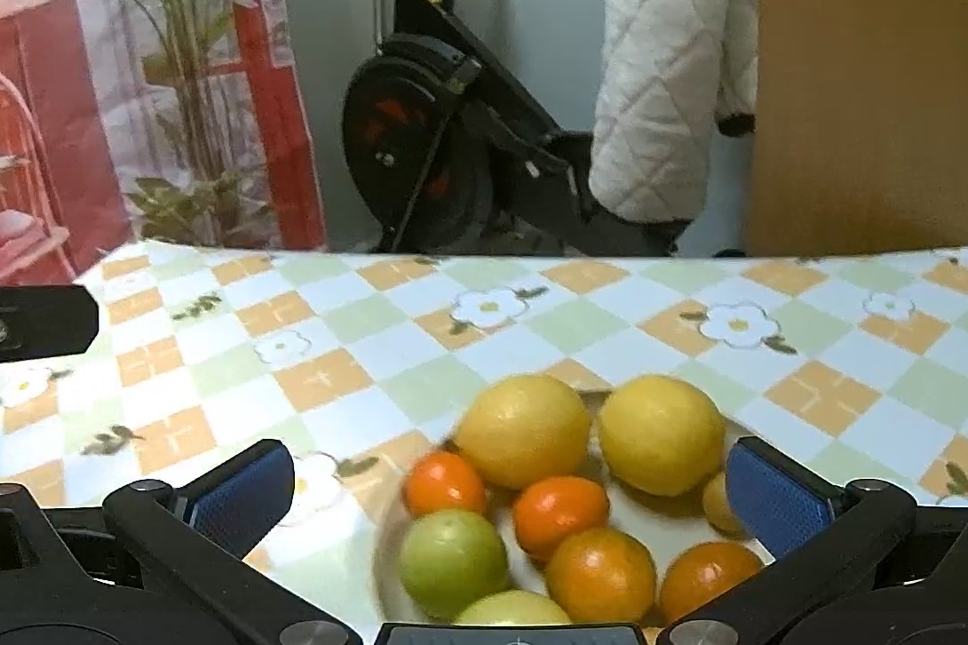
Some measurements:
Q1. Turning the image 90 degrees clockwise, in which half would the yellow fruit located at (662, 434) land, bottom or top?
A) top
B) bottom
A1. B)

Q2. To grab the yellow fruit located at (662, 434) from the side while staying clear of the green fruit located at (454, 554), approach from its left or right side, camera's view?
A) left
B) right
A2. B)

